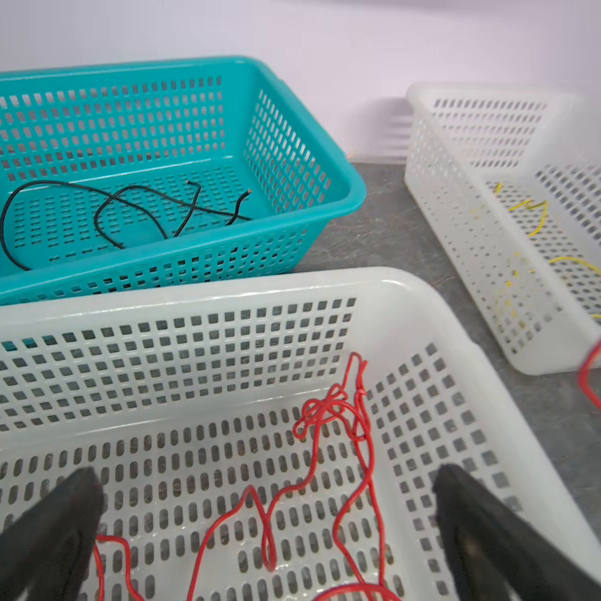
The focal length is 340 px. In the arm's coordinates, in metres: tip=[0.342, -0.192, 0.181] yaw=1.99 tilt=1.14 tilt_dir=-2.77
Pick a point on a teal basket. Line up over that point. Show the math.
Teal basket: at (162, 126)
Where the gripper would land: (229, 545)
Error right in the picture: about -0.102 m
Error up in the picture: about 0.377 m
Picture right, in the arm's axes = (cos(yaw), sin(yaw)) = (cos(1.99), sin(1.99)) = (-0.407, 0.913)
Picture up, in the arm's axes = (-sin(yaw), cos(yaw)) = (-0.913, -0.407)
Move = error right * picture right + error up * picture up = -0.102 * (-0.407, 0.913) + 0.377 * (-0.913, -0.407) = (-0.303, -0.247) m
New position = tip + move = (0.342, -0.192) + (-0.303, -0.247) = (0.039, -0.439) m
Distance to move = sqrt((-0.303)^2 + (-0.247)^2) = 0.391 m
Lined up before moving (within 0.02 m)? 0.391 >= 0.02, so no
